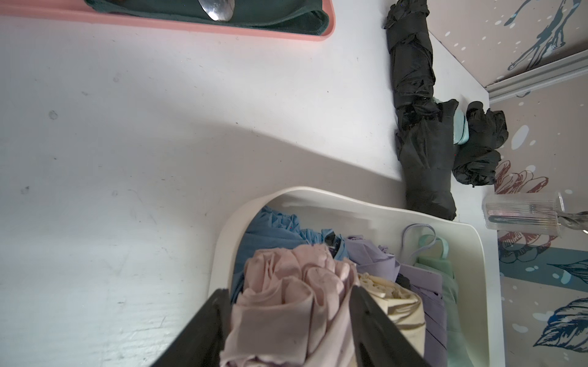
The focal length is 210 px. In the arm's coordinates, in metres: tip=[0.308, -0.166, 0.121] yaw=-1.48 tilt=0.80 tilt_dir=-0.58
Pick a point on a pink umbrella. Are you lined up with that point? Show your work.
Pink umbrella: at (287, 304)
Spot straight below the gripper: (262, 277)
Gap right in the picture ≈ 0.006 m
Gap up in the picture ≈ -0.010 m
Picture right, in the arm's axes = (cos(yaw), sin(yaw)) = (cos(-1.48), sin(-1.48)) = (0.091, -0.996)
Picture up, in the arm's axes = (-sin(yaw), cos(yaw)) = (0.996, 0.091)
Move = gap right * picture right + gap up * picture up = 0.006 * (0.091, -0.996) + (-0.010) * (0.996, 0.091) = (-0.009, -0.007) m
Target = tip + move = (0.308, -0.166) + (-0.009, -0.007) = (0.299, -0.173) m
Distance to move = sqrt((-0.009)^2 + (-0.007)^2) = 0.011 m
Lined up (within 0.02 m)? 0.011 < 0.02, so yes
